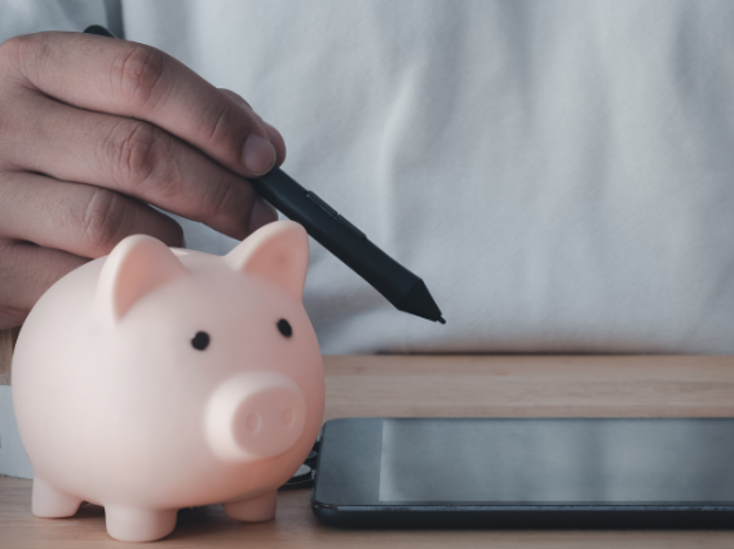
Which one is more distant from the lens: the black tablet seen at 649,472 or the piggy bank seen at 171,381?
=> black tablet
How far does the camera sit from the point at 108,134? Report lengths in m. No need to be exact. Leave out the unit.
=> 0.41
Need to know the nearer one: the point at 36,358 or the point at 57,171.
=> point at 36,358
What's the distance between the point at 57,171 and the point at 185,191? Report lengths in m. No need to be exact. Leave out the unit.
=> 0.05
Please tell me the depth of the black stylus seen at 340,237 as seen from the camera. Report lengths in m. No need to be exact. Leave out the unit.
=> 0.43
